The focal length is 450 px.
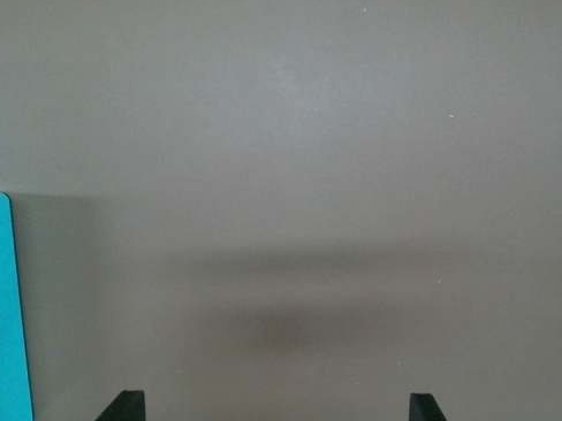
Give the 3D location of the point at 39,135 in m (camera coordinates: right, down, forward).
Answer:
(-0.280, -0.087, 0.539)

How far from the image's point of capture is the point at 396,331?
539 mm

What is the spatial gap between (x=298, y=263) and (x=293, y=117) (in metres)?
0.172

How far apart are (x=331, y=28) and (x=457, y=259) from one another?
0.306 m

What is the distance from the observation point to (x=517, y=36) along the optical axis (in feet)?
1.606

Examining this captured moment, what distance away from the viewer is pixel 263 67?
513 mm

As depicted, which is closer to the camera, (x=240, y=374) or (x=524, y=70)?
(x=524, y=70)

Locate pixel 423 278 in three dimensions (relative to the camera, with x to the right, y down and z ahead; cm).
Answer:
(17.3, 8.3, 52.9)

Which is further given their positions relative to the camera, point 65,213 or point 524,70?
point 65,213

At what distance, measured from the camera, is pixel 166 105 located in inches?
20.67

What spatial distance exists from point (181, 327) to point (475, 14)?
0.501 metres

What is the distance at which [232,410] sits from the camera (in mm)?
566

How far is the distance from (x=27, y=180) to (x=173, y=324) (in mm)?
245

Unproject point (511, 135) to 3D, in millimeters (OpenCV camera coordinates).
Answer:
(267, -87, 502)

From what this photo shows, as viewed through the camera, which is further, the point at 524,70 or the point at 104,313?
the point at 104,313

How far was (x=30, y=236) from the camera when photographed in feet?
1.822

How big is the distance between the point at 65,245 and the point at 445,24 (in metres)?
0.513

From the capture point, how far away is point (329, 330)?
0.545 meters

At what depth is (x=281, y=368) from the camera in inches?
21.84

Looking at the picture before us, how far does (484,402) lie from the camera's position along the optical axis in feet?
1.781

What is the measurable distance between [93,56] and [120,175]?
0.444 ft
